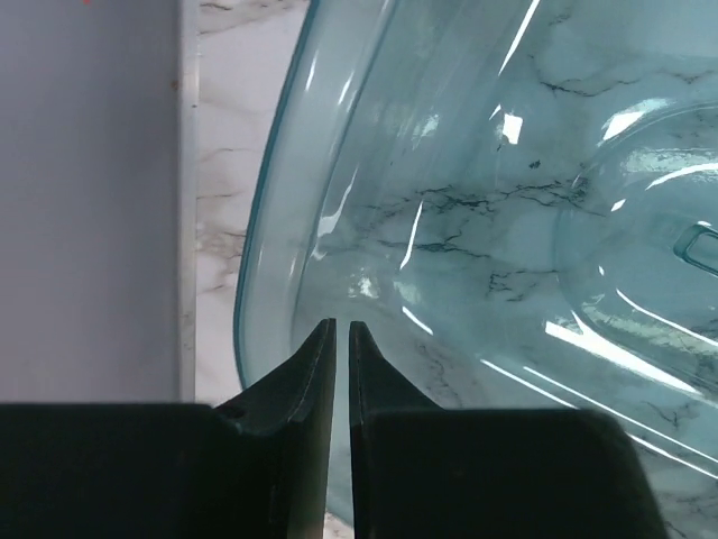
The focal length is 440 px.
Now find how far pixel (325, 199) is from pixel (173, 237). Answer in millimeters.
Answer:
89mm
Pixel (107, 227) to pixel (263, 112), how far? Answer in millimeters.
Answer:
88mm
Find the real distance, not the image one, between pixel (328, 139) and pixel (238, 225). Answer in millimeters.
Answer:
59mm
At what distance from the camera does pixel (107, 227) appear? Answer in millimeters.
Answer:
197mm
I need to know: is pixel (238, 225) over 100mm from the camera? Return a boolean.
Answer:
true
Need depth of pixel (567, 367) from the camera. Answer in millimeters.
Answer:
195mm
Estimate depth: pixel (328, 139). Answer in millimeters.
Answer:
181mm
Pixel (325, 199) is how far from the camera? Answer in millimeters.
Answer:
188mm
